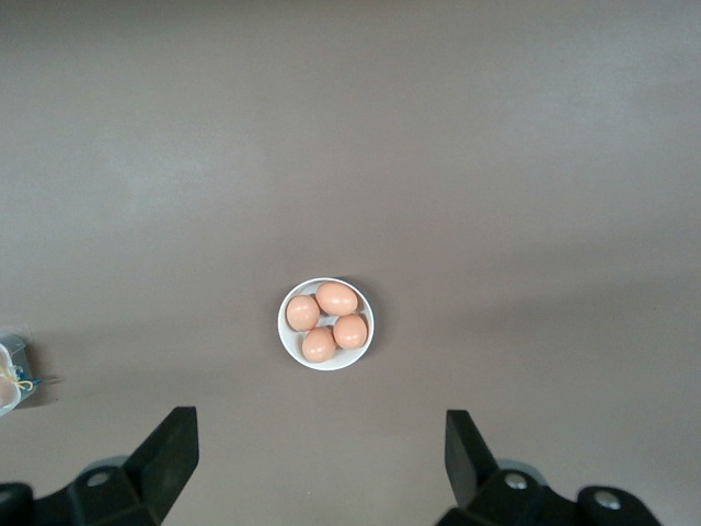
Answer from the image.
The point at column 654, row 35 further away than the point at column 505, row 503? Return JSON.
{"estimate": true}
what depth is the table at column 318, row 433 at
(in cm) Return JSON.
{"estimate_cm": 60.0}
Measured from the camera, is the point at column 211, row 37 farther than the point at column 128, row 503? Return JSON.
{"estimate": true}
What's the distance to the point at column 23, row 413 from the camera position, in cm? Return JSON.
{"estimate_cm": 61.2}
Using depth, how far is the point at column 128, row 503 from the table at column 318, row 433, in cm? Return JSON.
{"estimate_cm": 53.6}
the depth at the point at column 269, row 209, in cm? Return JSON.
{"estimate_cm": 55.2}
